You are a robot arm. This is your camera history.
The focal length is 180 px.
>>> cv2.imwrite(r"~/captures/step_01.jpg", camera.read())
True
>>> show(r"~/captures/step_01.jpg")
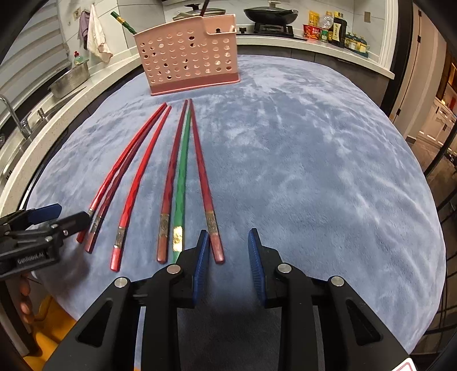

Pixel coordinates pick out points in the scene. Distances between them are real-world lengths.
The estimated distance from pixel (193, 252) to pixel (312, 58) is 95 cm.
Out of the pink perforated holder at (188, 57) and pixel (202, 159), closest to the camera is pixel (202, 159).
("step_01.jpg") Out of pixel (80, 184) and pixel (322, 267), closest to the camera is pixel (322, 267).
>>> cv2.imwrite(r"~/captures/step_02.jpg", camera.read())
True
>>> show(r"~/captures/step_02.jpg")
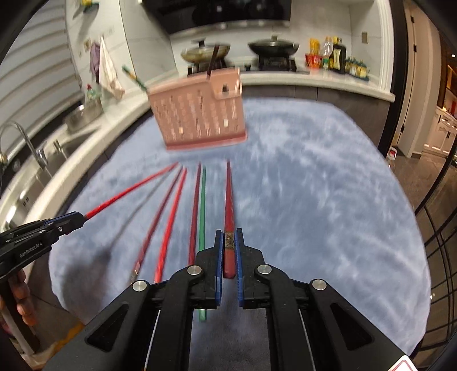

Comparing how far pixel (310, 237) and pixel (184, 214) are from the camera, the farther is pixel (184, 214).
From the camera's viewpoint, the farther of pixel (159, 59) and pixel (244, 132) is pixel (159, 59).
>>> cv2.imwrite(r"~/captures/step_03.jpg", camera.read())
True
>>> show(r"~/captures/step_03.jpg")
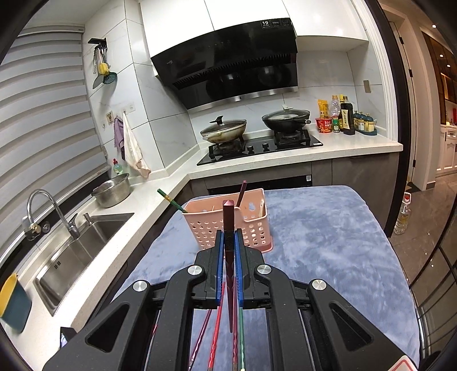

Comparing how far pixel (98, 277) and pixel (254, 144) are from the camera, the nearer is pixel (98, 277).
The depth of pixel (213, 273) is 7 cm.
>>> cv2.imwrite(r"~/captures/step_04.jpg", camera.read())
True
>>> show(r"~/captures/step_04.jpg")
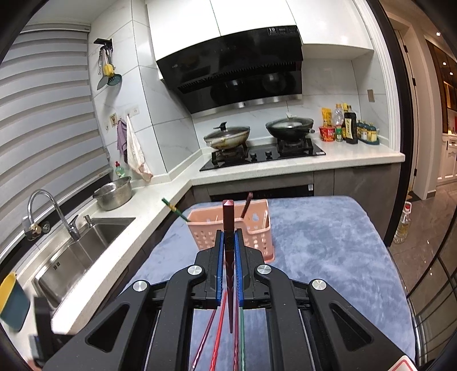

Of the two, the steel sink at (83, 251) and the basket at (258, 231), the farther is the steel sink.
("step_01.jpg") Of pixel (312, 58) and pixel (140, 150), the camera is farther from pixel (312, 58).
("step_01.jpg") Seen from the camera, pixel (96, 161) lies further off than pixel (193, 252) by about 11 cm.
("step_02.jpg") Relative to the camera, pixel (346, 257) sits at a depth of 16 cm.
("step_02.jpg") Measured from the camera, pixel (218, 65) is 92 cm away.
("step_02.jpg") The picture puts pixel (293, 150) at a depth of 30 cm.
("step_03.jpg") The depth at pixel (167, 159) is 105 cm.
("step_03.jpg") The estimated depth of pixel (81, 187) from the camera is 83 cm.
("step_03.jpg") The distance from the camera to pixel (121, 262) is 46 cm.
